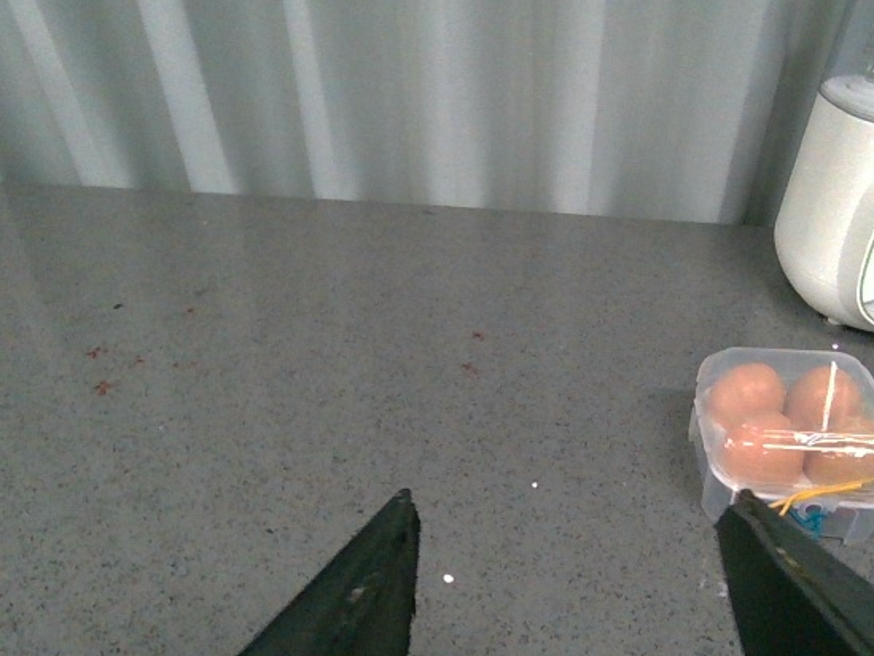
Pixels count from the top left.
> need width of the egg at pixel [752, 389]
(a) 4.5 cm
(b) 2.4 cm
(a) 4.5 cm
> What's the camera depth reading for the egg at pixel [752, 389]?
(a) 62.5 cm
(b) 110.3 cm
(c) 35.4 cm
(c) 35.4 cm
